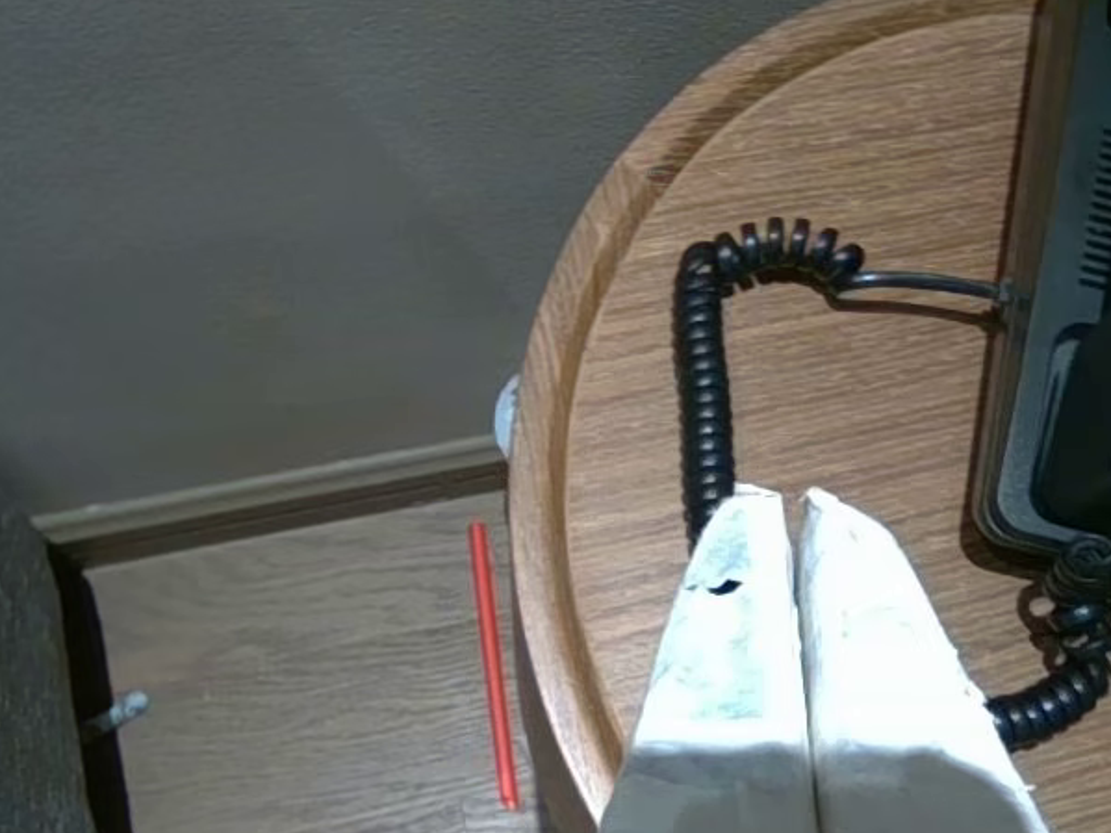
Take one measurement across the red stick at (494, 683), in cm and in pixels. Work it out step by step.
Physical size ≈ 24.3 cm
Opposite edges: (475, 521), (510, 809)
Size in pixels = √((510 − 475)² + (809 − 521)²) = 290 px
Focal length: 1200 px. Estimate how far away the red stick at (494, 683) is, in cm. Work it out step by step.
Distance = focal length × physical size / size in pixels = 1200 × 24.3 / 290 = 100.6 cm
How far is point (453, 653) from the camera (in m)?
0.960
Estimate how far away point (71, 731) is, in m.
0.769
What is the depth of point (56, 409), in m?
0.722
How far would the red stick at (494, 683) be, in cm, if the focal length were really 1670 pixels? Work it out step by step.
Distance = focal length × physical size / size in pixels = 1670 × 24.3 / 290 = 139.9 cm
